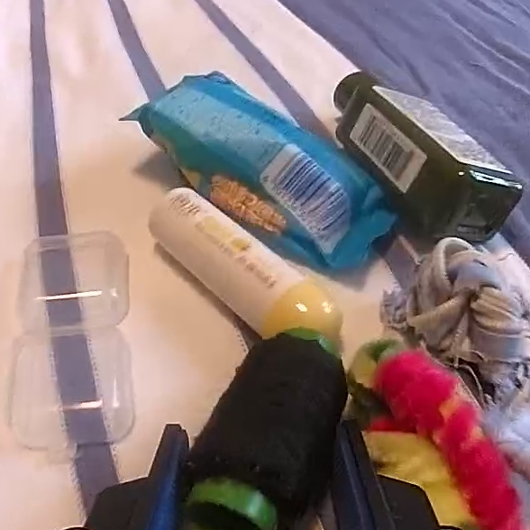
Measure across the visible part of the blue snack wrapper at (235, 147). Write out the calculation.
Real size ≈ 8.8 cm
Edges: (155, 96), (378, 240)
Size in the image = √((378 - 155)² + (240 - 96)²) = 265 px
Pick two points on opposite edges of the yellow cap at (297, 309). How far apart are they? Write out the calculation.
Real size ≈ 1.9 cm
Edges: (270, 305), (341, 316)
Size in the image = √((341 - 270)² + (316 - 305)²) = 72 px
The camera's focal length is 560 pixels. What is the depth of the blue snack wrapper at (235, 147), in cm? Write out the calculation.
Distance = focal length · real size / size in the image = 560 · 8.8 / 265 = 18.6 cm
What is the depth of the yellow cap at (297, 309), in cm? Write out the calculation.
Distance = focal length · real size / size in the image = 560 · 1.9 / 72 = 14.8 cm
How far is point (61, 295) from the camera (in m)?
0.160
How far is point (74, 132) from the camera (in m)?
0.216
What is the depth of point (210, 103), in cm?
17.6
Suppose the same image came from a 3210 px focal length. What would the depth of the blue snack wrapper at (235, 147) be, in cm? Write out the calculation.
Distance = focal length · real size / size in the image = 3210 · 8.8 / 265 = 106.6 cm
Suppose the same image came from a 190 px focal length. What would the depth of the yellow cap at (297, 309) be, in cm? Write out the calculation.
Distance = focal length · real size / size in the image = 190 · 1.9 / 72 = 5.0 cm
